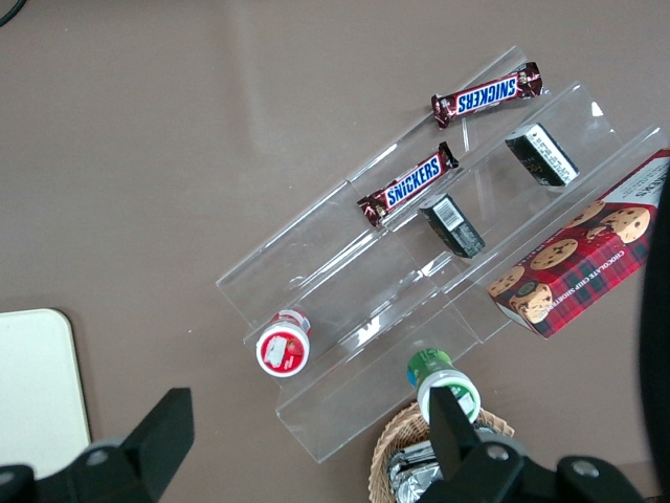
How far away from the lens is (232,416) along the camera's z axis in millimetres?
603

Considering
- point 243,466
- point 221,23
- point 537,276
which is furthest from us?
point 243,466

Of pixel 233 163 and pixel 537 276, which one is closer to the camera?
pixel 537 276

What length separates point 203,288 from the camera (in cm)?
58.4

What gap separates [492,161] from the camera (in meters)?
0.57

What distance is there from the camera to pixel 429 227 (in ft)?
1.92

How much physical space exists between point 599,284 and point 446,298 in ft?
0.51

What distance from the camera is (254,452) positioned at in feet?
2.00

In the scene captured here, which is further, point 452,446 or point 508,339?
point 508,339

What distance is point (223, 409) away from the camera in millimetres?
602

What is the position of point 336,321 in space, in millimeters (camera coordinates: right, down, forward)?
(-7, 104, 594)

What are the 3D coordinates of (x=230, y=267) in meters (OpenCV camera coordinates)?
(-0.155, 0.027, 0.580)

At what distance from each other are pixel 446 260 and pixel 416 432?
26.0 cm

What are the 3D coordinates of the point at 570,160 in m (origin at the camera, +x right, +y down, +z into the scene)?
(0.228, -0.087, 0.417)

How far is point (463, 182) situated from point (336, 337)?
0.919 ft

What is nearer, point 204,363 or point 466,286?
point 466,286

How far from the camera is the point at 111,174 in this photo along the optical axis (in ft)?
1.86

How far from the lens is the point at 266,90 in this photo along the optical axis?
561 millimetres

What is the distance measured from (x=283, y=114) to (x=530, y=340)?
0.47 meters

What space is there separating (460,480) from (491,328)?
1.375 ft

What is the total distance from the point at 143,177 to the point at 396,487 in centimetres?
53.6

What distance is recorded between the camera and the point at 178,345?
591 millimetres

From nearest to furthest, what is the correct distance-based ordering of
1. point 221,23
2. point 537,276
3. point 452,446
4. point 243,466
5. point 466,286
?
point 452,446 < point 537,276 < point 466,286 < point 221,23 < point 243,466
